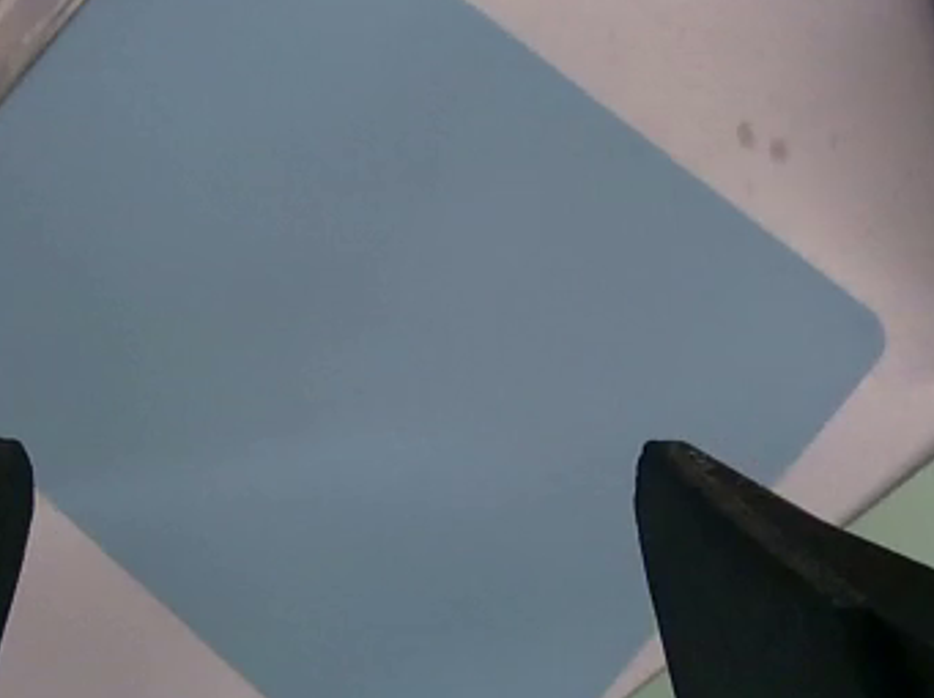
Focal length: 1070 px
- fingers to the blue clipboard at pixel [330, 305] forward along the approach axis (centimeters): 15
